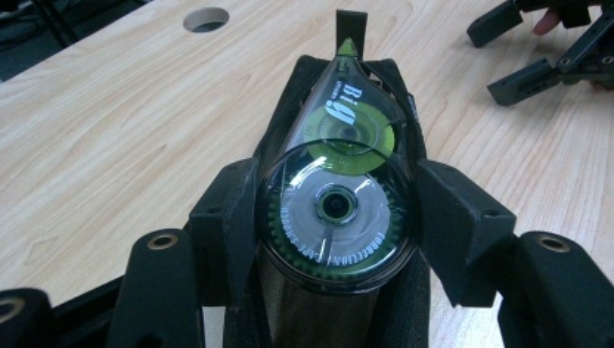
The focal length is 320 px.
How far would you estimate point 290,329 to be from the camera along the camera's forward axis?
16.8 centimetres

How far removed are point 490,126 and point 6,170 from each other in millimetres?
368

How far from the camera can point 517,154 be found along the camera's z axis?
22.5cm

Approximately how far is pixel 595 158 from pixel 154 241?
279 millimetres

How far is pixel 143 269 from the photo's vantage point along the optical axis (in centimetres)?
6.1

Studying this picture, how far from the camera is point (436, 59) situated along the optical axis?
28.7 cm

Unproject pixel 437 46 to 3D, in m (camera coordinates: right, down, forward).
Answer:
(0.122, -0.119, 0.298)

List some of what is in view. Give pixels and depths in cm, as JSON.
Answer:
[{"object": "correction tape dispenser", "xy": [337, 196], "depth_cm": 9.3}]

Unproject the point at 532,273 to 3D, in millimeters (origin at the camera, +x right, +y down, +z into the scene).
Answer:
(44, 19, 62)

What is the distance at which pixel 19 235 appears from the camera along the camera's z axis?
210 mm

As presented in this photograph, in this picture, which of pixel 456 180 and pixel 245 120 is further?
pixel 245 120

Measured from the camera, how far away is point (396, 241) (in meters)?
0.090

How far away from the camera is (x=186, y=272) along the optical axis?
0.197 ft

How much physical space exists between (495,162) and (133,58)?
332 mm

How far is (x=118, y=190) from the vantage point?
225mm

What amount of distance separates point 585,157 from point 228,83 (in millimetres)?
280

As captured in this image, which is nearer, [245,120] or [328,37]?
[245,120]

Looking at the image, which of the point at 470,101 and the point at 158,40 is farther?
the point at 158,40
